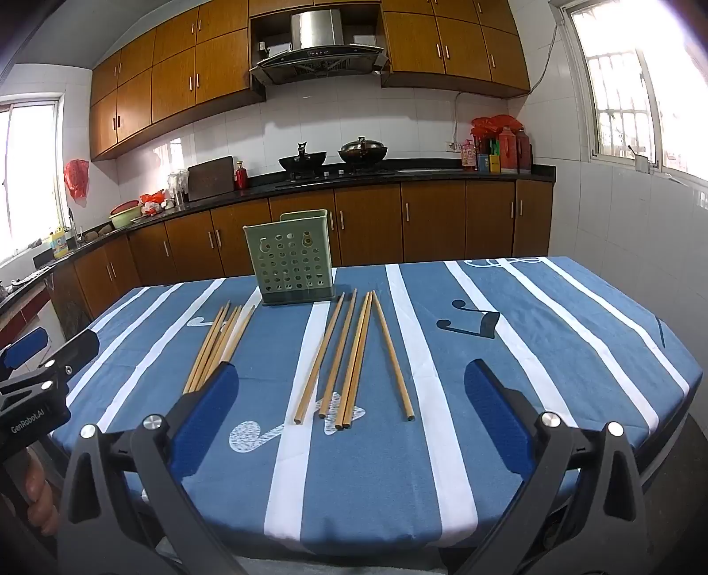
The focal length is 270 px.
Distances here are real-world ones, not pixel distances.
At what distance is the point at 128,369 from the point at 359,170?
1.68 meters

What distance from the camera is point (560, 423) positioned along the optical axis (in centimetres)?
5.6

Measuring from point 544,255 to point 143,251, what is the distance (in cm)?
293.3

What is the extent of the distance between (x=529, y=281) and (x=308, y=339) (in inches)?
16.86

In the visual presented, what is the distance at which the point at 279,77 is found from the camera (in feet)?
4.75

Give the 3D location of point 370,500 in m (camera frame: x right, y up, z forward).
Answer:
(0.014, -0.160, 0.159)

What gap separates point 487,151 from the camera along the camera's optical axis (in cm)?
175.3

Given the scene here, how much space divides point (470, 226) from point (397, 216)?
0.48m

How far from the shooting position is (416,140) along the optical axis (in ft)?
6.02

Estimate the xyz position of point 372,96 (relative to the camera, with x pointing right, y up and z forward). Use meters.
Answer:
(0.149, 1.449, 1.679)

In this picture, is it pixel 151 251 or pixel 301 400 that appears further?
pixel 151 251

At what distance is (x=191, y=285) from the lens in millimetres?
578

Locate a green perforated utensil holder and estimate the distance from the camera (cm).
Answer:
(292, 261), 42.7 cm

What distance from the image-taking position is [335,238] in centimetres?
156.2

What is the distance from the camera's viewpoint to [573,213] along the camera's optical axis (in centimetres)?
131.6

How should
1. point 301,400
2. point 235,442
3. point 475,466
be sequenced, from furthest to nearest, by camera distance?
point 301,400
point 235,442
point 475,466

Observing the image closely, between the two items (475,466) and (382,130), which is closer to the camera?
(475,466)

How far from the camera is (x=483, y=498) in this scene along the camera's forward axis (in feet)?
0.47

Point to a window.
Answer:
(629, 89)
